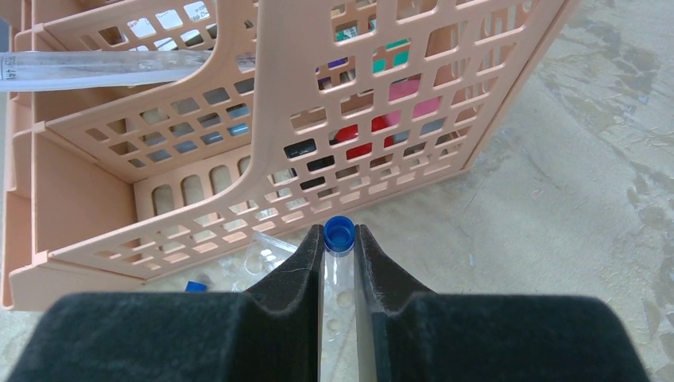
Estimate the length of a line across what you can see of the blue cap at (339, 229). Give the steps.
Actual span ≈ 1.4 cm
Endpoints: (339, 216), (339, 251)
Span in pixels = 251 − 216 = 35 px
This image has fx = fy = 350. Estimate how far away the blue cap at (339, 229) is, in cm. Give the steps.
Distance = focal length × actual span ÷ span in pixels = 350 × 1.4 ÷ 35 = 14.0 cm
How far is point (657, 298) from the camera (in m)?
0.226
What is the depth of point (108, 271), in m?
0.207
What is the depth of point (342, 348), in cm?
22.7
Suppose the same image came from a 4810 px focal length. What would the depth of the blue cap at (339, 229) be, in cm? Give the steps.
Distance = focal length × actual span ÷ span in pixels = 4810 × 1.4 ÷ 35 = 192.4 cm
